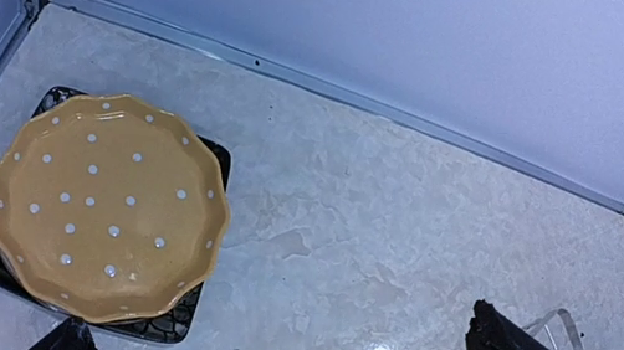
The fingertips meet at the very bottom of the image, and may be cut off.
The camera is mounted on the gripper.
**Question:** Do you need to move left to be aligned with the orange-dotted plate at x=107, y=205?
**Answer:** yep

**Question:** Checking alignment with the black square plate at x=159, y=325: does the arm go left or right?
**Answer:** left

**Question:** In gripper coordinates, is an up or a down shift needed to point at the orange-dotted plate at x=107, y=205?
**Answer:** down

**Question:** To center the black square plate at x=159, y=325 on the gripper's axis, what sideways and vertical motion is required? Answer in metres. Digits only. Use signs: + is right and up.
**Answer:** (-0.091, -0.194)

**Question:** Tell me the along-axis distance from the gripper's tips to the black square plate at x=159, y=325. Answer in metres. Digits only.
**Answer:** 0.151

